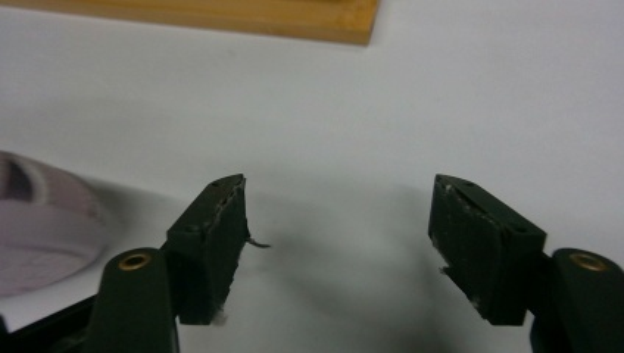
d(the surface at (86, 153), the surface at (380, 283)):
15.5 cm.
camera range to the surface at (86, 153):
16.1 cm.
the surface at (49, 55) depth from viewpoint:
21.0 cm.
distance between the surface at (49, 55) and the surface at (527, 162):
28.3 cm.
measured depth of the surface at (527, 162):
12.6 cm.
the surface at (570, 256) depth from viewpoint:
6.4 cm.
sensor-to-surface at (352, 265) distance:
11.5 cm.
